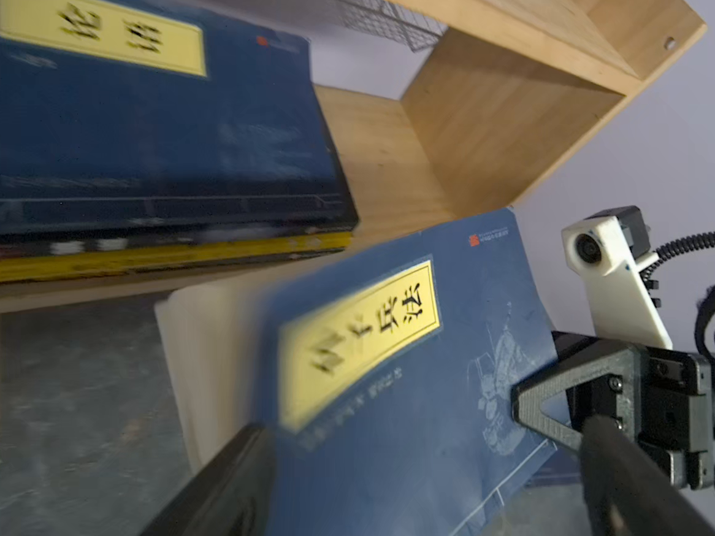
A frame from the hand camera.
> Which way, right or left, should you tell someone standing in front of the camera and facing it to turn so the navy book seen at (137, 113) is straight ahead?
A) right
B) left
A
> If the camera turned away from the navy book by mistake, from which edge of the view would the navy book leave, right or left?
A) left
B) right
A
